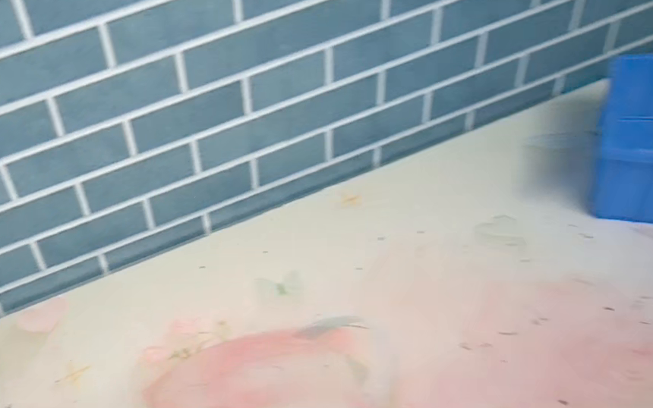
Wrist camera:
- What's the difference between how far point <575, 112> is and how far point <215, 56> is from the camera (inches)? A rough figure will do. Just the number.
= 7
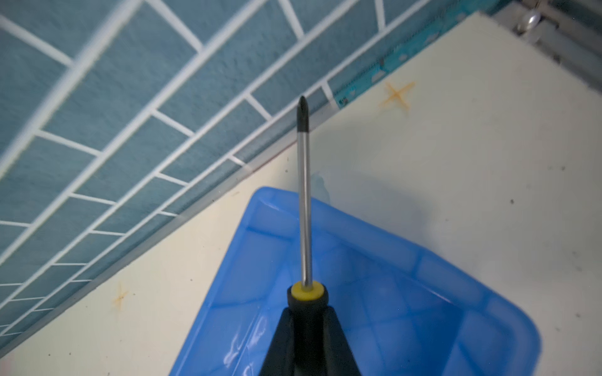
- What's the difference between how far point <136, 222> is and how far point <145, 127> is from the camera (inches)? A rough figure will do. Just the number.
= 4
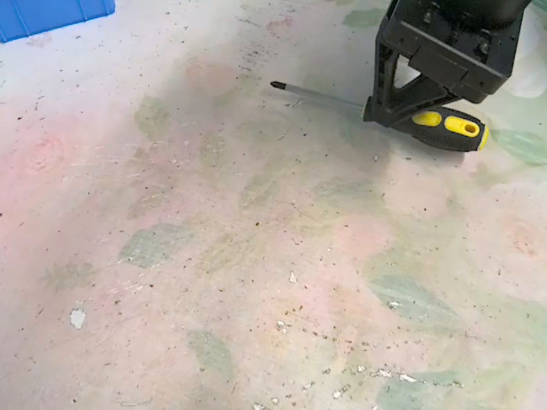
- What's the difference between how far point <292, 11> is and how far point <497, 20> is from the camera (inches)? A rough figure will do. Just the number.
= 8
